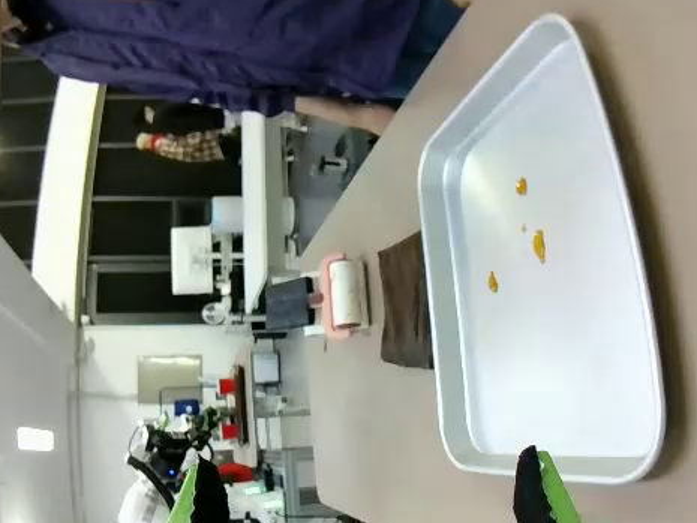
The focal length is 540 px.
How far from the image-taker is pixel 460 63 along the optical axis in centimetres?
58.7

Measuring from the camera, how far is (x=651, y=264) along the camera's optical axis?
0.324m

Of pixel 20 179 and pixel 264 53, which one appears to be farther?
pixel 20 179

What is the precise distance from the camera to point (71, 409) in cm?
523.2

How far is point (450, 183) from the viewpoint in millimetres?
603

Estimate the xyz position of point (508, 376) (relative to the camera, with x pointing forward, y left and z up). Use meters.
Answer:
(0.485, -0.149, -0.105)

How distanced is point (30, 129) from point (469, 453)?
21.619 feet

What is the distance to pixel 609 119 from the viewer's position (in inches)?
14.23

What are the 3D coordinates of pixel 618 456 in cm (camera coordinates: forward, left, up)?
(33.6, -19.1, -13.4)

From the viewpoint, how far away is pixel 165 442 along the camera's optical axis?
44.09 inches

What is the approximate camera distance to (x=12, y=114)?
18.112 feet

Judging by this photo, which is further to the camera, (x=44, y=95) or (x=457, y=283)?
(x=44, y=95)

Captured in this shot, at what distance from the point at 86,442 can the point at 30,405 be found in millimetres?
1828

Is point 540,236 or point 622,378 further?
point 540,236

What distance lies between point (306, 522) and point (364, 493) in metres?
1.611

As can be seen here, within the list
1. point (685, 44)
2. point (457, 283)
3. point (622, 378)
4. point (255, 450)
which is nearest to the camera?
point (685, 44)

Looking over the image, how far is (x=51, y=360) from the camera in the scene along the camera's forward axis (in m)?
4.675

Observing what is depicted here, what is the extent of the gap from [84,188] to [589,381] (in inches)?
251.91

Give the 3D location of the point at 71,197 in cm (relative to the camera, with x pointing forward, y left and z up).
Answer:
(569.9, 315.2, 78.4)

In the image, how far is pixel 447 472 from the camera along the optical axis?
59.6 cm

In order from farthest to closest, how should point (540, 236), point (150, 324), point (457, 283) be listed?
point (150, 324) → point (457, 283) → point (540, 236)

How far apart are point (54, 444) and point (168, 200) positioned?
3297mm

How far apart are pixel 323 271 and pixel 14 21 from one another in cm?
64.5
